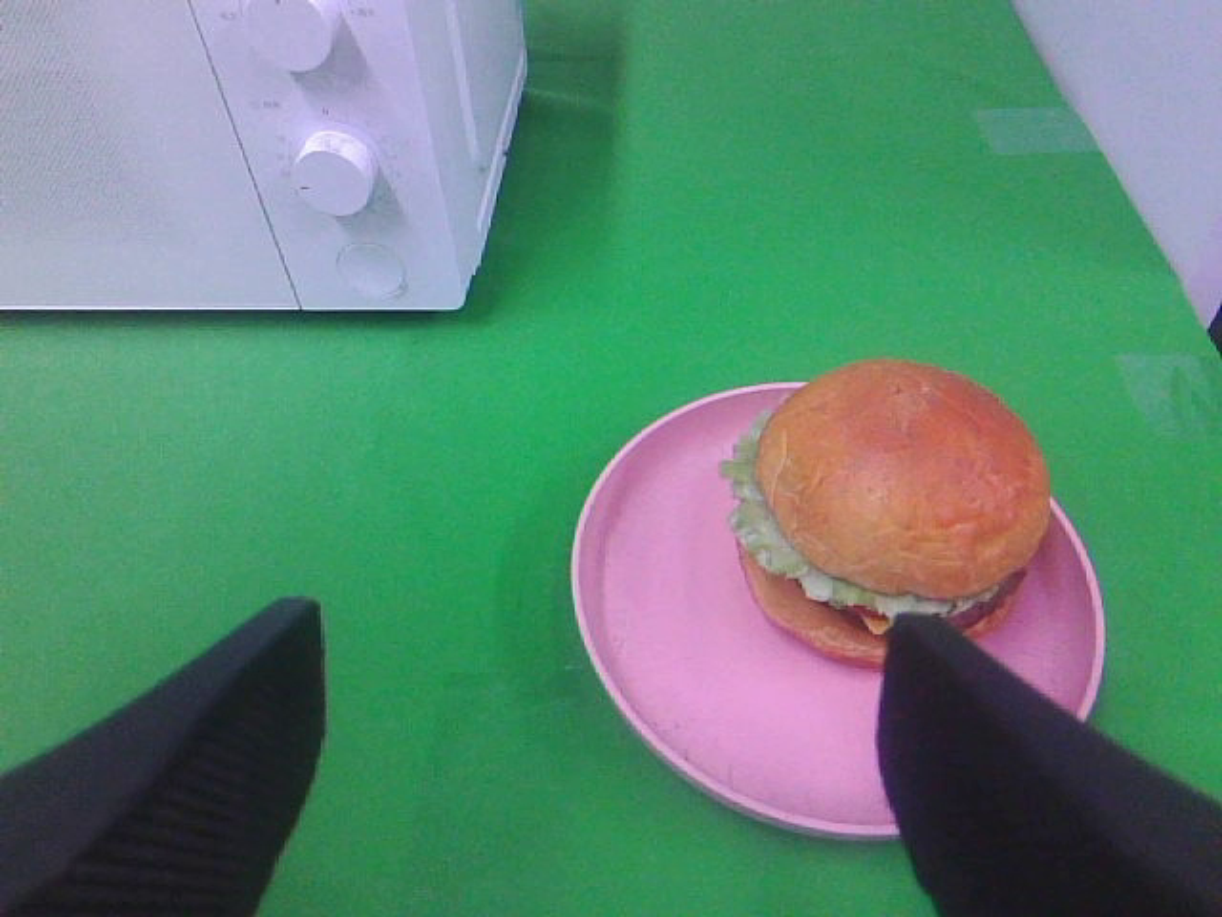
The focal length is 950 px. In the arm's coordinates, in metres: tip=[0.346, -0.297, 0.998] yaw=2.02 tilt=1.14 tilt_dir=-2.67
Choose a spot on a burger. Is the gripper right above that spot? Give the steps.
Burger: pixel (896, 501)
Spot straight below the gripper: below the picture
Gap right in the picture ≈ 0.093 m
Gap up in the picture ≈ 0.143 m
Picture right, in the arm's axes = (cos(yaw), sin(yaw)) = (cos(2.02), sin(2.02)) = (-0.434, 0.901)
Picture up, in the arm's axes = (-sin(yaw), cos(yaw)) = (-0.901, -0.434)
Move = gap right · picture right + gap up · picture up = 0.093 · (-0.434, 0.901) + 0.143 · (-0.901, -0.434) = (-0.169, 0.022) m
New position = tip + move = (0.346, -0.297) + (-0.169, 0.022) = (0.177, -0.275) m
Distance to move = √((-0.169)² + 0.022²) = 0.170 m
Lined up (within 0.02 m)? 0.170 ≥ 0.02, so no
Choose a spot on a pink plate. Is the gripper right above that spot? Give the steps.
Pink plate: pixel (669, 633)
Spot straight below the gripper: below the picture
Gap right in the picture ≈ 0.018 m
Gap up in the picture ≈ 0.151 m
Picture right, in the arm's axes = (cos(yaw), sin(yaw)) = (cos(2.02), sin(2.02)) = (-0.434, 0.901)
Picture up, in the arm's axes = (-sin(yaw), cos(yaw)) = (-0.901, -0.434)
Move = gap right · picture right + gap up · picture up = 0.018 · (-0.434, 0.901) + 0.151 · (-0.901, -0.434) = (-0.144, -0.049) m
New position = tip + move = (0.346, -0.297) + (-0.144, -0.049) = (0.202, -0.346) m
Distance to move = √((-0.144)² + (-0.049)²) = 0.152 m
Lined up (within 0.02 m)? 0.152 ≥ 0.02, so no
